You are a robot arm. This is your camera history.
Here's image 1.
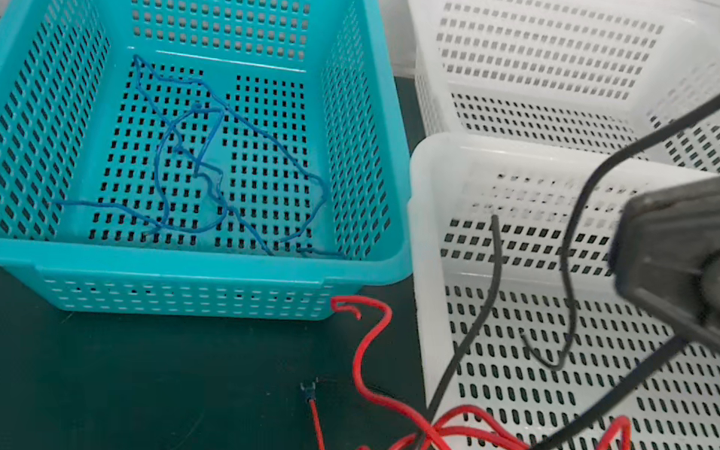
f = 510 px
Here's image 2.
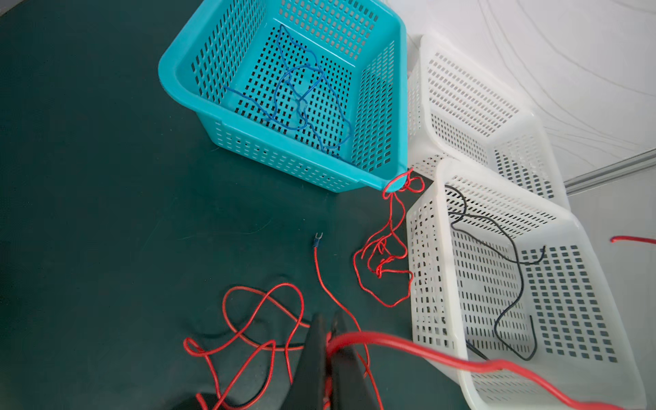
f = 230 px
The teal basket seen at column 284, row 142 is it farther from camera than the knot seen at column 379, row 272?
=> no
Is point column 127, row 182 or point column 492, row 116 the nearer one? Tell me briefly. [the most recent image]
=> That would be point column 127, row 182.
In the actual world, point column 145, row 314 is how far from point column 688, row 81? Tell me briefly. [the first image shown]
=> It comes to 0.598 m.
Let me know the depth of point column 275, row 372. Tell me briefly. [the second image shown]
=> Estimated at 0.237 m.
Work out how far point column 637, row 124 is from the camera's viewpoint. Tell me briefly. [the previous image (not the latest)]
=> I'd say 0.626 m.
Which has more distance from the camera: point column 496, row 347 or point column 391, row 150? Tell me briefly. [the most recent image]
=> Point column 496, row 347, I'd say.
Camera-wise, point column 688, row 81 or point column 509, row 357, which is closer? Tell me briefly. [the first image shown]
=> The closer one is point column 509, row 357.
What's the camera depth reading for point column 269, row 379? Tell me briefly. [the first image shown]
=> I'd say 0.331 m.
